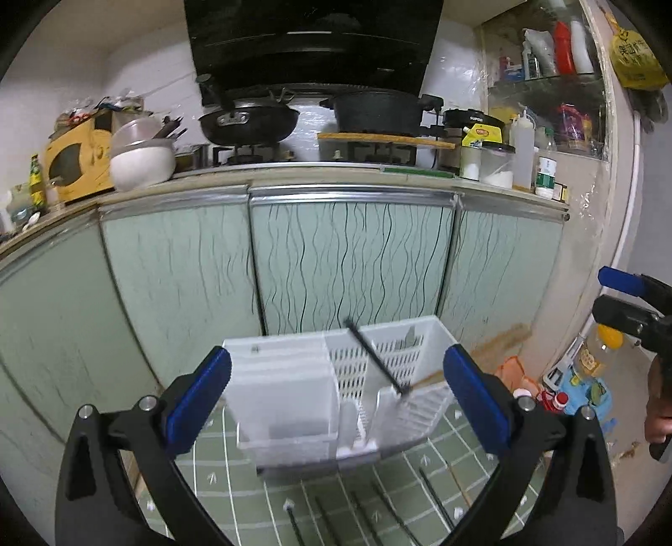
Operator: Could you figure out which of point column 532, row 224 and point column 342, row 89 is farther away?
Robot: point column 342, row 89
Operator: Give the 3D distance separating point column 436, row 150 and point column 532, row 224.
Robot: 559 millimeters
Operator: Need depth of point column 194, row 455 from the camera.
Robot: 262 millimeters
Operator: Based on this photo, what's the distance between point column 408, row 447 and point column 194, row 455?
Robot: 304 millimeters
Operator: Estimate the distance that separates point column 536, row 159 and point column 342, row 89.
Robot: 754 millimeters
Operator: Does point column 436, row 150 fall at a range of less than 400 millimeters from the camera?
Robot: no
